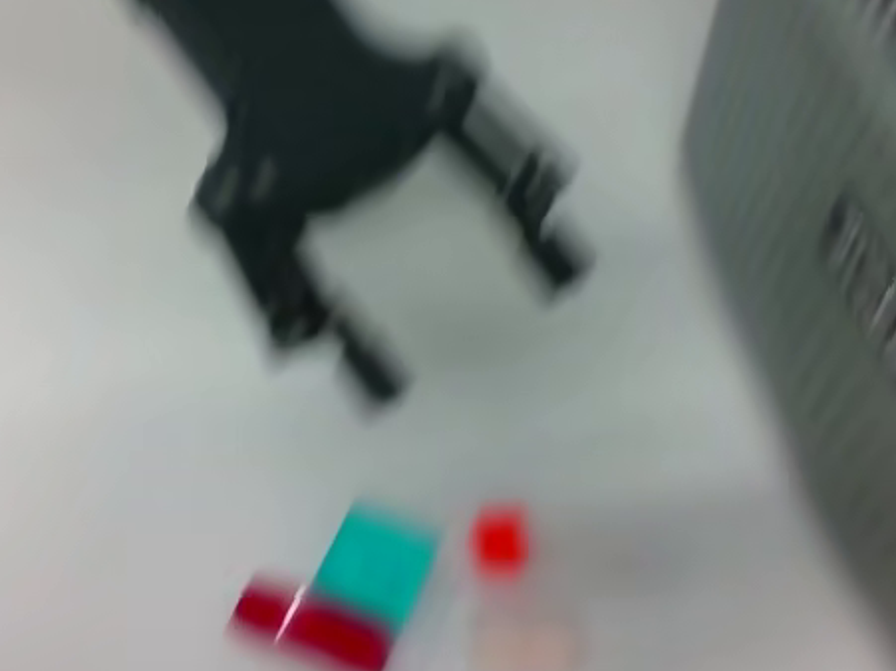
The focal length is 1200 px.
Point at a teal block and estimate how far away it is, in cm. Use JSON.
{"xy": [378, 560], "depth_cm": 38.4}
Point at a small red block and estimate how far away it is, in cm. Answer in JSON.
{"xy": [503, 548], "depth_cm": 39.4}
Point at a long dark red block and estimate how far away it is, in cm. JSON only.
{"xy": [287, 614], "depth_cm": 37.4}
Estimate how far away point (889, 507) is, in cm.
33.8
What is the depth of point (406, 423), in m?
0.424
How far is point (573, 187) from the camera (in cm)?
49.1
